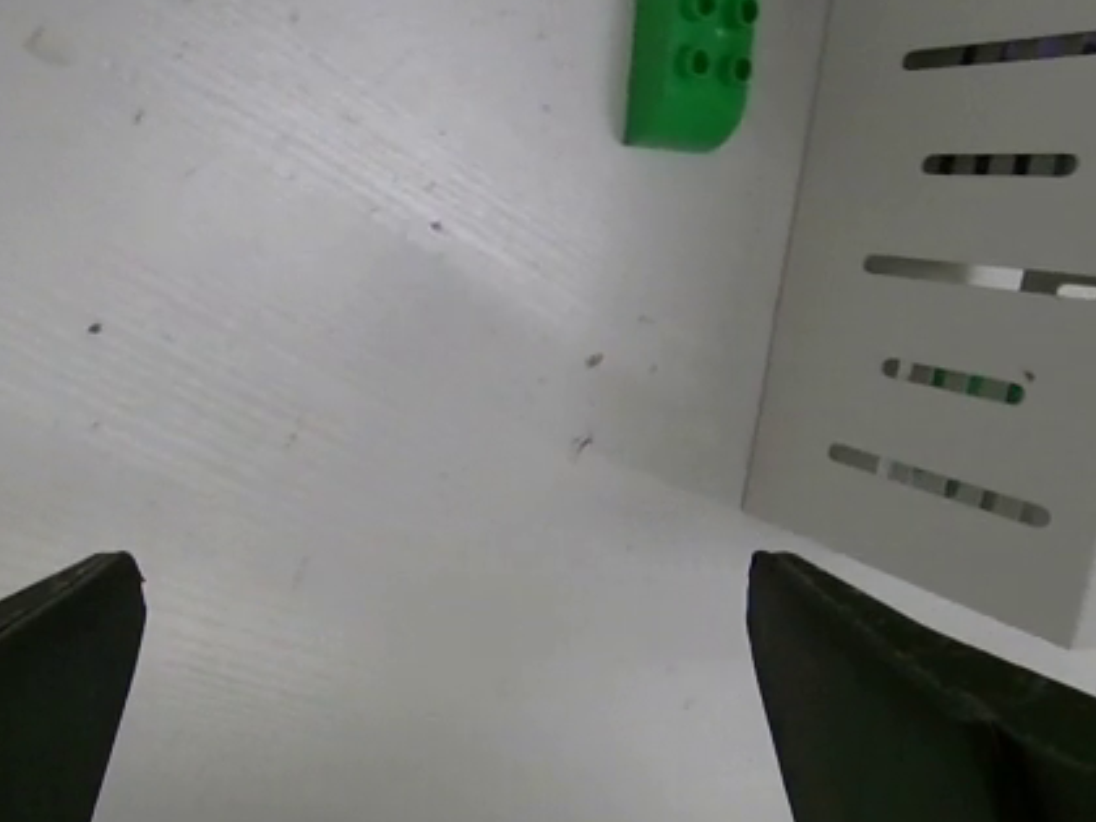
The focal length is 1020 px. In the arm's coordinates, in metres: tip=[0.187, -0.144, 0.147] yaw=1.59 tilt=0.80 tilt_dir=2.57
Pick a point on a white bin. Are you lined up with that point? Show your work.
White bin: at (992, 267)
Spot straight below the gripper: (193, 411)
Error right in the picture ≈ 0.207 m
Error up in the picture ≈ 0.034 m
Picture right, in the arm's axes = (cos(yaw), sin(yaw)) = (cos(1.59), sin(1.59)) = (-0.019, 1.000)
Picture up, in the arm's axes = (-sin(yaw), cos(yaw)) = (-1.000, -0.019)
Move = error right · picture right + error up · picture up = 0.207 · (-0.019, 1.000) + 0.034 · (-1.000, -0.019) = (-0.038, 0.206) m
Target = tip + move = (0.187, -0.144) + (-0.038, 0.206) = (0.149, 0.062) m
Length of the move = √((-0.038)² + 0.206²) = 0.209 m
Lined up (within 0.02 m)? 0.209 ≥ 0.02, so no
